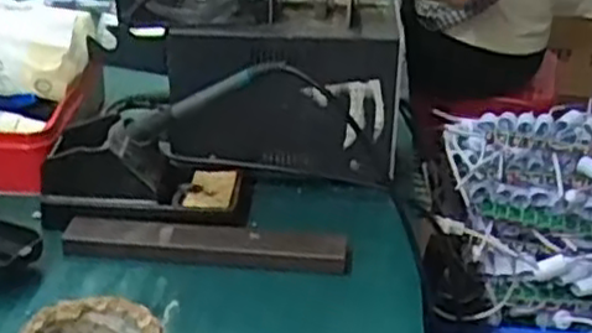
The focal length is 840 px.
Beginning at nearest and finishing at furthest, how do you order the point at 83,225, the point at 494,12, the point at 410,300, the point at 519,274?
the point at 410,300, the point at 83,225, the point at 519,274, the point at 494,12

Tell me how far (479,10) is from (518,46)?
7.42 inches

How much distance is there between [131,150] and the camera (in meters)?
0.623

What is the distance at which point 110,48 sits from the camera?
647mm

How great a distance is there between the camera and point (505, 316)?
43.15 inches

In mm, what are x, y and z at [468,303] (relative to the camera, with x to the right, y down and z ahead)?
(225, 179, 1088)

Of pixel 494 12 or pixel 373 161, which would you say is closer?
pixel 373 161

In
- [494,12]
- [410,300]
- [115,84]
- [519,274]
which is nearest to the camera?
[410,300]

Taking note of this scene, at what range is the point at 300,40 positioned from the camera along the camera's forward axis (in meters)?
0.634

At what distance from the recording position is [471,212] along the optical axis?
1.148 metres

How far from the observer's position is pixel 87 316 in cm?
52.2

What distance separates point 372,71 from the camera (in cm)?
64.3

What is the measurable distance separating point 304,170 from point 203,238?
0.114 meters

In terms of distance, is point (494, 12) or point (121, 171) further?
point (494, 12)

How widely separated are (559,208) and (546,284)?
108 millimetres

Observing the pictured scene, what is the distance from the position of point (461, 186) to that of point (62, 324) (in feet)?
2.390

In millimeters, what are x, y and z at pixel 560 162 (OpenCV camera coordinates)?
(368, -5, 1159)

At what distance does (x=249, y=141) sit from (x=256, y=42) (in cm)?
9.4

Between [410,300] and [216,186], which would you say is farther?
[216,186]

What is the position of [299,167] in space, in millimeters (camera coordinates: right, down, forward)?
(3, 1, 702)

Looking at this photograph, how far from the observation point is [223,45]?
0.634 meters

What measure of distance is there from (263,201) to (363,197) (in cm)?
8.4

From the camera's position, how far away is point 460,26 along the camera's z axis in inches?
53.57
